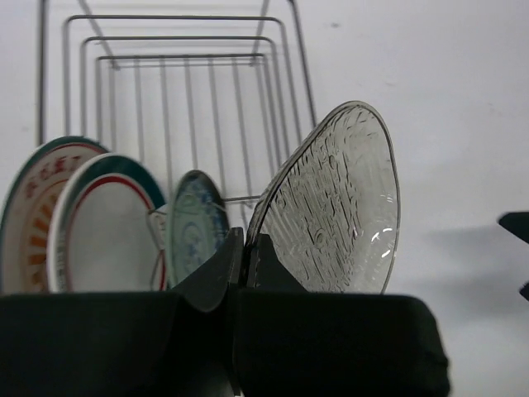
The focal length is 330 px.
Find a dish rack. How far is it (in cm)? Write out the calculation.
Pixel: (184, 86)
Endpoints: (38, 114), (315, 114)
Size in the image = 315 - 38 = 277 px
Physical size ≈ 34.8 cm
Distance from the camera = focal length * physical size / size in the image = 330 * 34.8 / 277 = 41.5 cm
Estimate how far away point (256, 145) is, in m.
0.42
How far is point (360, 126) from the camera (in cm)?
18.8
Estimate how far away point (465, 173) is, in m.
0.46
